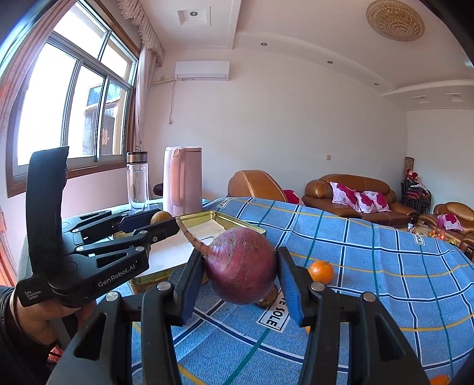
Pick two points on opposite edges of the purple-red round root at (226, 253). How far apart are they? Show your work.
Physical size: about 4.0 cm
Edges: (205, 266), (262, 234)
Apparent size = sqrt((262 - 205)^2 + (266 - 234)^2) = 65 px
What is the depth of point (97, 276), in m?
0.08
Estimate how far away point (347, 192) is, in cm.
222.3
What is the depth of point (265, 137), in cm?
254.6
